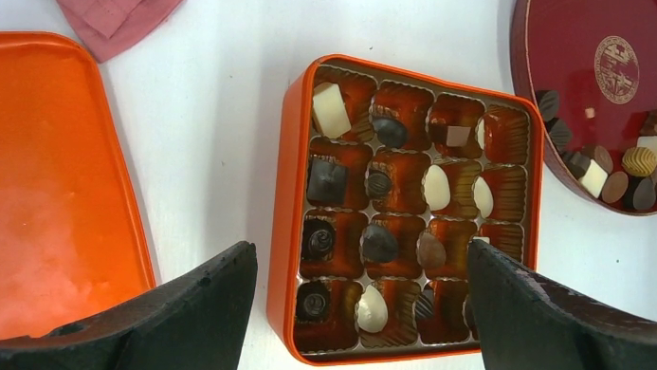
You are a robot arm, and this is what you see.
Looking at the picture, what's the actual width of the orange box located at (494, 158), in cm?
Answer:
Approximately 19 centimetres.
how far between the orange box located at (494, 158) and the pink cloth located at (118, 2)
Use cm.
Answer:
Approximately 27 centimetres.
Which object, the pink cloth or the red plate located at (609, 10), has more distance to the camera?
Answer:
The red plate.
